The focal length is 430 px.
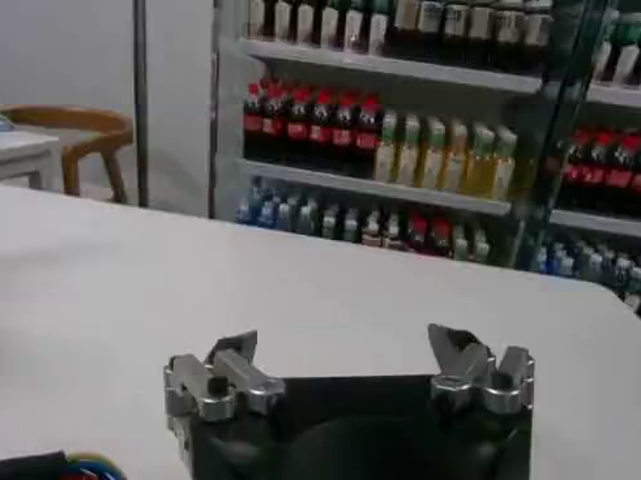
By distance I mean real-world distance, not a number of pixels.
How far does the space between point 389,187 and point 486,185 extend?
29.5 cm

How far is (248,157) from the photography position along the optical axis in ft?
4.642

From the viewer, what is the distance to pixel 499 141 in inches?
49.55

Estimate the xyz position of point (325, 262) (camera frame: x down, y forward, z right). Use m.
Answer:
(0.031, 0.584, 0.007)

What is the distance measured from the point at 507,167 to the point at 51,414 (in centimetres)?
126.3

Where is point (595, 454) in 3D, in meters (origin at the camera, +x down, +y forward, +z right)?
(0.163, 0.314, 0.209)

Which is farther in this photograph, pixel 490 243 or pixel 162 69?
pixel 162 69

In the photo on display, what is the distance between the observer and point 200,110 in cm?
194.9

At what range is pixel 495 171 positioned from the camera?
4.196ft

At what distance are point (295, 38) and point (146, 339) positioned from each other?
114.6 centimetres

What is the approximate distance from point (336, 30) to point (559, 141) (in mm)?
695

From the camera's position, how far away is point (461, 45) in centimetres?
121.9

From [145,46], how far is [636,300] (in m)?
2.119

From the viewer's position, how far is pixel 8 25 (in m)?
2.009

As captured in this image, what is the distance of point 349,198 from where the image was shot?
1.593 metres

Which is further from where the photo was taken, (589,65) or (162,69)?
(162,69)

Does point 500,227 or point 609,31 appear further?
point 500,227

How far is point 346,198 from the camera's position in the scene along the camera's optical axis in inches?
62.74

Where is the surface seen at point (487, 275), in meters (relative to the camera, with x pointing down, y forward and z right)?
(0.051, 0.601, 0.236)

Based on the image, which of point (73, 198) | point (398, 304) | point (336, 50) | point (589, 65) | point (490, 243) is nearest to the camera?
point (398, 304)

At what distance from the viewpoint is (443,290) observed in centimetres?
54.6

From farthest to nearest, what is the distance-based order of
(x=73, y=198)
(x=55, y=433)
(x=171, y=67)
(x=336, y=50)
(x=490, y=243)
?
(x=171, y=67)
(x=490, y=243)
(x=336, y=50)
(x=73, y=198)
(x=55, y=433)

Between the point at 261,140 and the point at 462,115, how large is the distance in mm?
737
